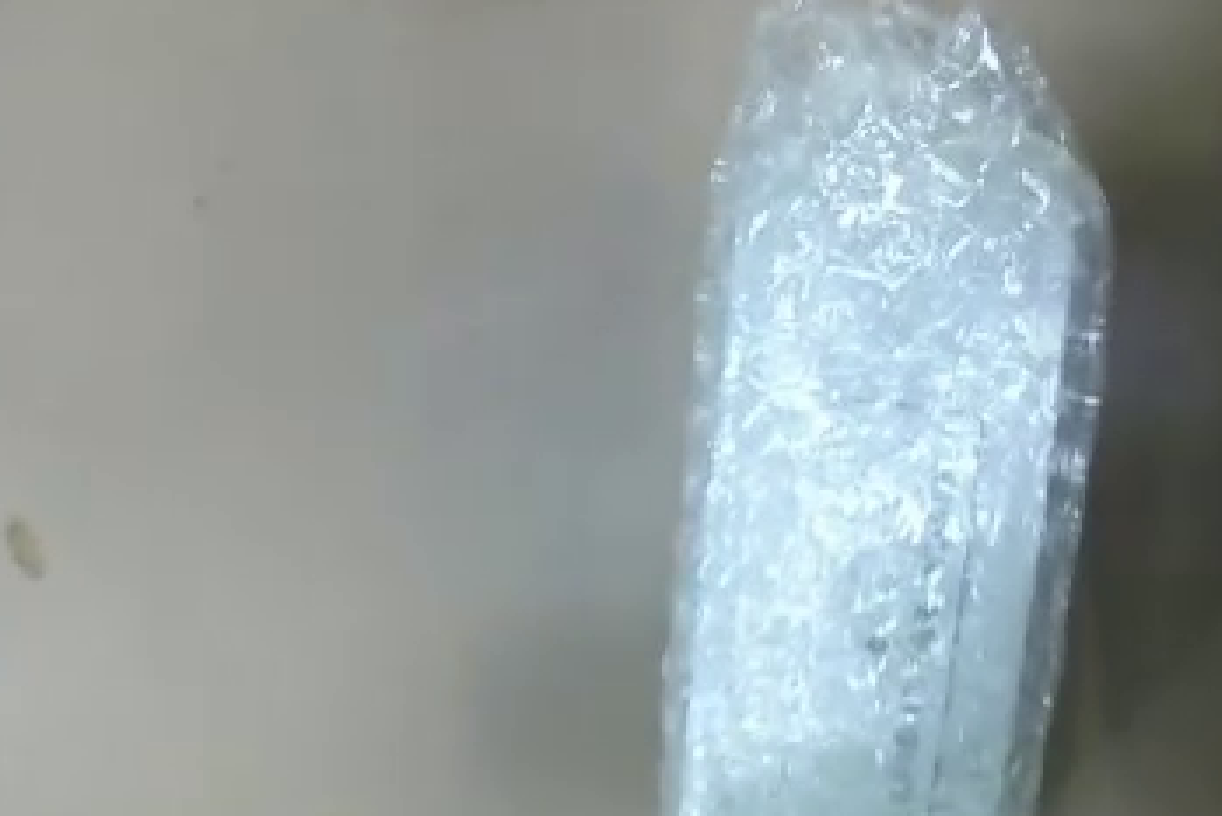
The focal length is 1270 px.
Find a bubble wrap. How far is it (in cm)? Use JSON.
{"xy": [908, 222], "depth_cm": 15.7}
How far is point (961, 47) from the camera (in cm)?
15.2
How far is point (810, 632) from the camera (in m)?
0.168
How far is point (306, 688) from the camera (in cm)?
27.5
